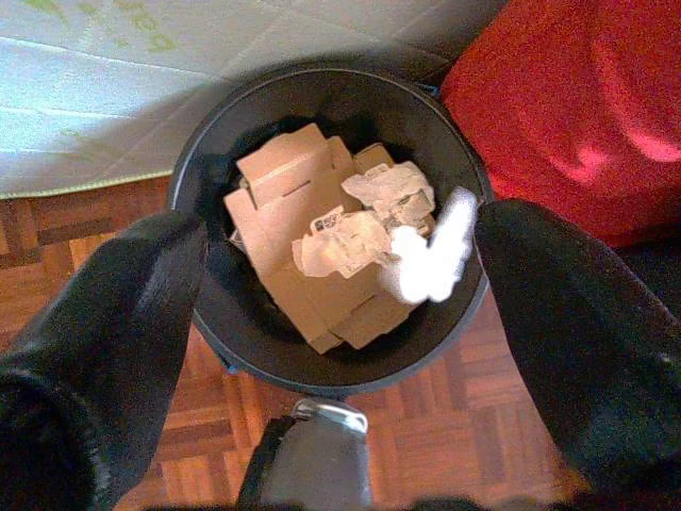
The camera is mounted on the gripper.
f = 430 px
Find out if the spot at x=19, y=122 is farther than 96 cm from the camera
(yes/no)
Answer:
No
Taking the spot at x=514, y=131 as the closer one, how much farther is the spot at x=247, y=332 in cm?
Answer:
Approx. 11.7 cm
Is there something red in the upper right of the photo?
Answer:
Yes, there is.
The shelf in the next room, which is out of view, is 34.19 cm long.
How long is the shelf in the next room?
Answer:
34.19 cm
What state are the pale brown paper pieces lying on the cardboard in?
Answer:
They are crumpled.
In terms of depth, which comes first from the camera: the spot at x=603, y=272 or the spot at x=435, y=259?
Answer:
The spot at x=603, y=272
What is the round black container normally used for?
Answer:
It is normally used for holding rubbish or other discarded items.
